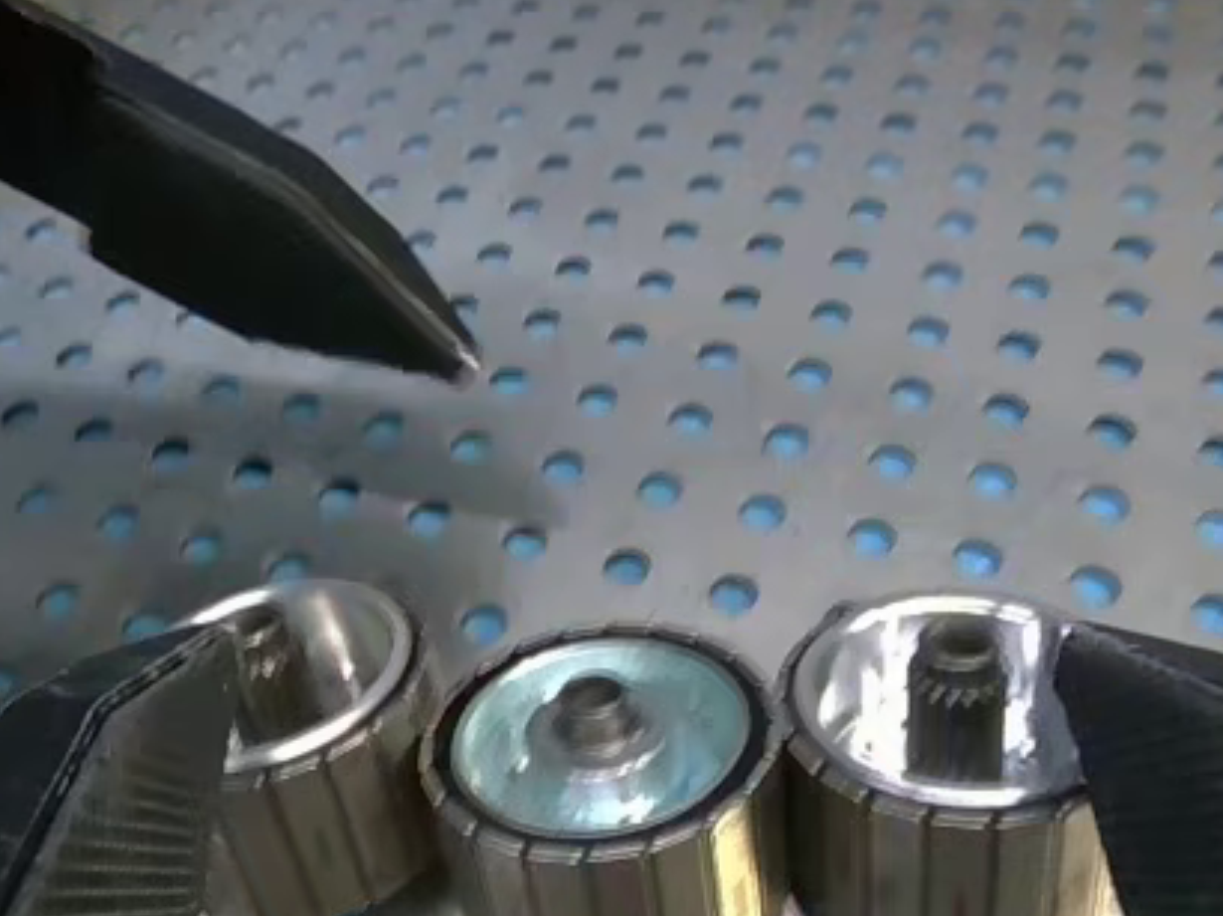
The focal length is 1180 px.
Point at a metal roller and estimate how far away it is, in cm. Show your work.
Location: (604, 792)
Edge pixels: (447, 868), (776, 769)
Apparent size = sqrt((776 - 447)^2 + (868 - 769)^2) = 344 px
Actual size: about 3.4 cm
Distance = focal length * actual size / apparent size = 1180 * 3.4 / 344 = 11.7 cm
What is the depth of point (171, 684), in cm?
8.6
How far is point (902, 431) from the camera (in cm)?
17.3
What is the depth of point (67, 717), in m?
0.077
